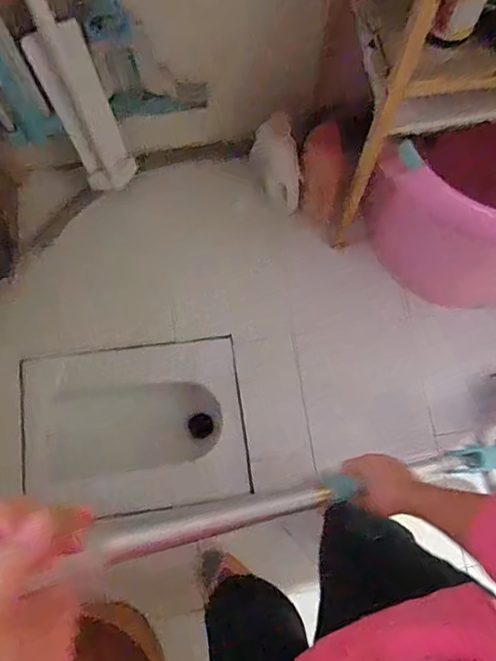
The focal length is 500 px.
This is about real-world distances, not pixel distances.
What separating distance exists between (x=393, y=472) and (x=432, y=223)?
36.23 inches

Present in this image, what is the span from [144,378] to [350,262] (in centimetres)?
65.8

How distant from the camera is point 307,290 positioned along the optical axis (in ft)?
4.890

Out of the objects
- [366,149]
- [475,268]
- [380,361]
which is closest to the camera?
[366,149]

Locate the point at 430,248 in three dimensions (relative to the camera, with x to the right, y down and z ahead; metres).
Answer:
(0.487, -0.219, 1.353)

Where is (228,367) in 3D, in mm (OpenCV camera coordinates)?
(-48, 95, 1278)

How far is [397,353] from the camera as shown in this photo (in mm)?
1401

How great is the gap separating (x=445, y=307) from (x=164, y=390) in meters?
0.809

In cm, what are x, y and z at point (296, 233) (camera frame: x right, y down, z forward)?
(13.5, -27.0, 141.6)

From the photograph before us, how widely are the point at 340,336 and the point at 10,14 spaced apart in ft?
3.572

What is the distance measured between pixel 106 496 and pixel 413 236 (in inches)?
40.20

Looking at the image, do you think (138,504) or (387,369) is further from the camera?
(387,369)

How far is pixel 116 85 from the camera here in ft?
3.481

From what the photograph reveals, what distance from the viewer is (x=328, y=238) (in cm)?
136.2

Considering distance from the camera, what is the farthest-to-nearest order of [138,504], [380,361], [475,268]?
[380,361]
[475,268]
[138,504]

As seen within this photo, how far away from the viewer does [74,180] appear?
1.243m

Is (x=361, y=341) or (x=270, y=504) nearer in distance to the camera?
(x=270, y=504)

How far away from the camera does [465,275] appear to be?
1.333 m

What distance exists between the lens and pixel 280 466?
1.217 metres

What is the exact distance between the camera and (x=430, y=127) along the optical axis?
3.147ft

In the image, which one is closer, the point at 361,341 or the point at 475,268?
the point at 475,268

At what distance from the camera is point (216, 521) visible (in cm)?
118.5

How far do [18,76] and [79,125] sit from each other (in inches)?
7.08
